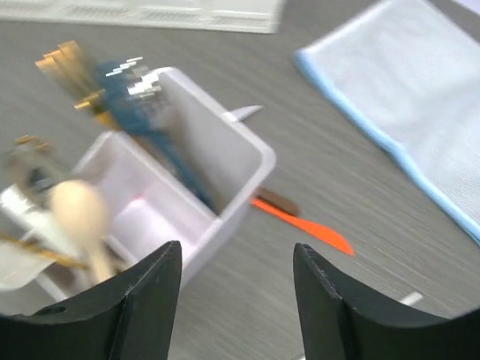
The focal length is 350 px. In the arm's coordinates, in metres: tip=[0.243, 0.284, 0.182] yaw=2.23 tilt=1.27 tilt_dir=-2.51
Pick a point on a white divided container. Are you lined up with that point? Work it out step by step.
White divided container: at (224, 15)
Where the gripper would land if lowered straight down: (218, 303)
Offset right in the picture ≈ -0.006 m
Offset up in the picture ≈ 0.314 m
Picture right, in the arm's axes = (cos(yaw), sin(yaw)) = (cos(2.23), sin(2.23)) = (-0.612, 0.790)
Picture up, in the arm's axes = (-sin(yaw), cos(yaw)) = (-0.790, -0.612)
Move = offset right × picture right + offset up × picture up = -0.006 × (-0.612, 0.790) + 0.314 × (-0.790, -0.612) = (-0.244, -0.197) m
Goal = tip + move = (0.243, 0.284) + (-0.244, -0.197) = (-0.001, 0.087) m
Distance to move = √((-0.244)² + (-0.197)²) = 0.314 m
Lined up (within 0.02 m)? 0.314 ≥ 0.02, so no
